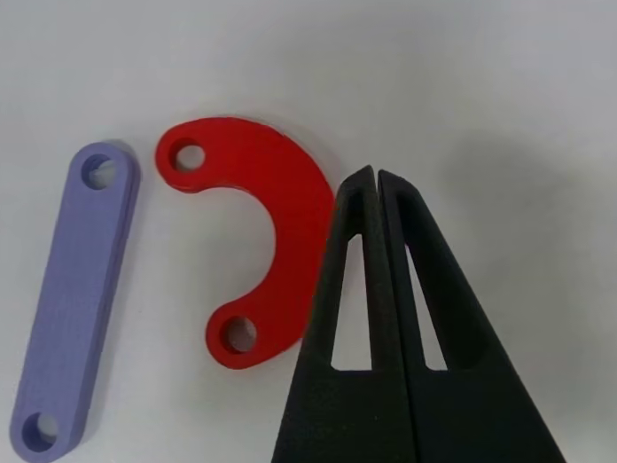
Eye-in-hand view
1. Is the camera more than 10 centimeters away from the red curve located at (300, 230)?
Yes
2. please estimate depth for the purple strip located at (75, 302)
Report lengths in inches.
Its depth is about 6.2 inches.
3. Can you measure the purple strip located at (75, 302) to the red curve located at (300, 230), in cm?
6.4 centimeters
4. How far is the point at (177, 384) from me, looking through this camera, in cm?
The depth is 16.3 centimeters.
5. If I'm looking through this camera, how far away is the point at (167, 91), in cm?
17.3 centimeters or so.
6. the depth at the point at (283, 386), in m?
Somewhere near 0.159 meters.
